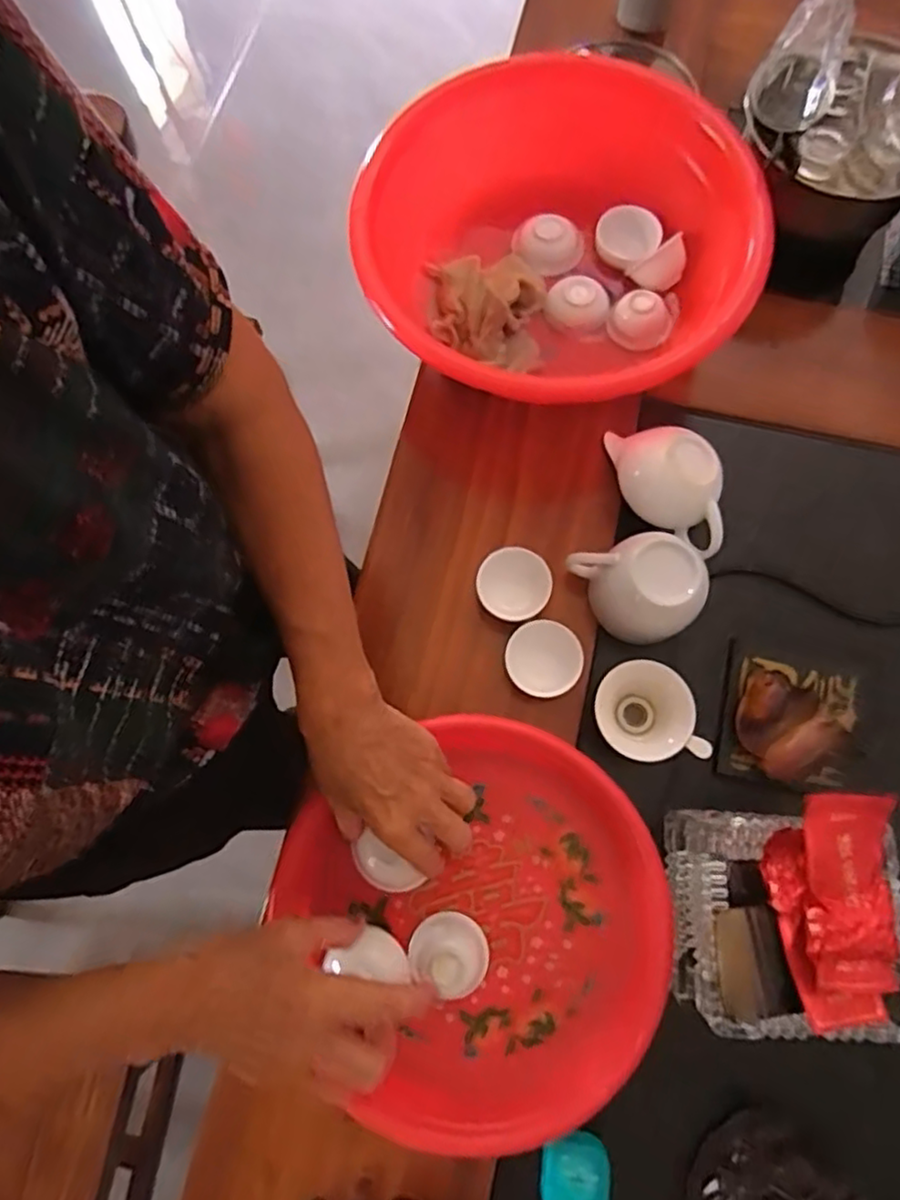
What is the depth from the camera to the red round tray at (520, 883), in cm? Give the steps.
Edges: (469, 715), (469, 1158)
Physical size across the line of sight ≈ 29.7 cm
Size in the image = 1158 - 715 = 443 px
Focal length ≈ 670 px
Distance from the camera = focal length × physical size / size in the image = 670 × 29.7 / 443 = 44.9 cm
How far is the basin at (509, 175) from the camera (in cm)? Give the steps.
Edges: (346, 228), (773, 228)
Physical size across the line of sight ≈ 34.5 cm
Size in the image = 773 - 346 = 427 px
Distance from the camera = focal length × physical size / size in the image = 670 × 34.5 / 427 = 54.1 cm
